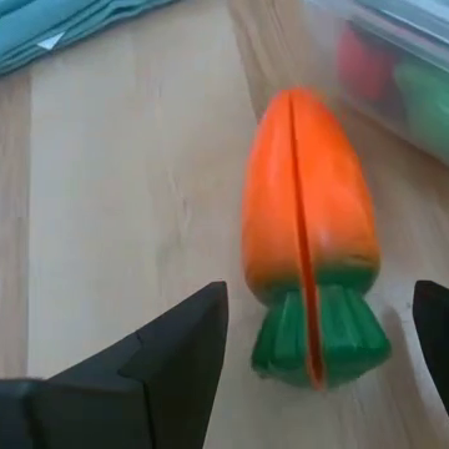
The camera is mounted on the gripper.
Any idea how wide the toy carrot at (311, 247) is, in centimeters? About 3.4 cm, judging by the image.
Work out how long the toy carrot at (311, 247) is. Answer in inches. close to 3.3 in
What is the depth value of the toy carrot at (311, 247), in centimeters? Somewhere near 9.8 cm.
